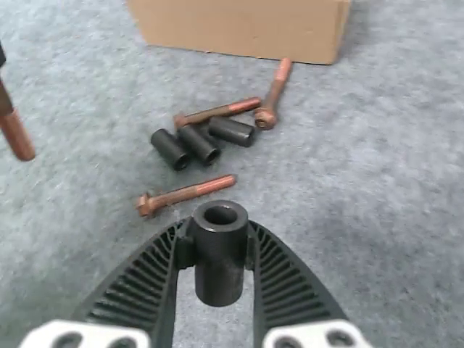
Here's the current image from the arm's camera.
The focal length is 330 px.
Give me the width of the smooth black cylindrical sleeve @ <170, 148>, please. Answer in m. No need to be exact.

About 0.02 m

In the real world, how long is the smooth black cylindrical sleeve @ <170, 148>? Answer in m. No need to be exact.

About 0.04 m

how far away is the long bolt @ <148, 204> from the smooth black cylindrical sleeve @ <170, 148>
Answer in m. No need to be exact.

About 0.05 m

